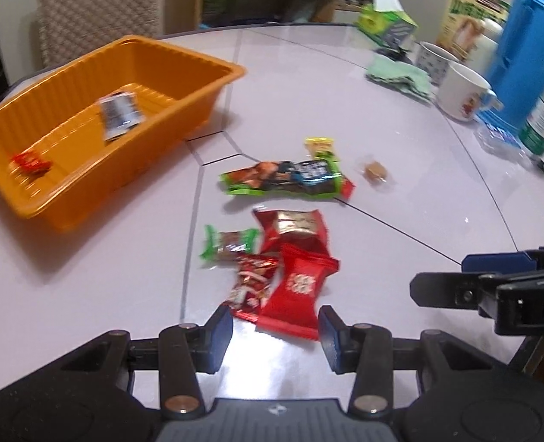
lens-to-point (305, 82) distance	46.5 centimetres
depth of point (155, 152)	30.6 centimetres
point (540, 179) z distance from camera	43.8 centimetres
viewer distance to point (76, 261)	23.5 centimetres
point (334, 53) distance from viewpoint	56.9 centimetres
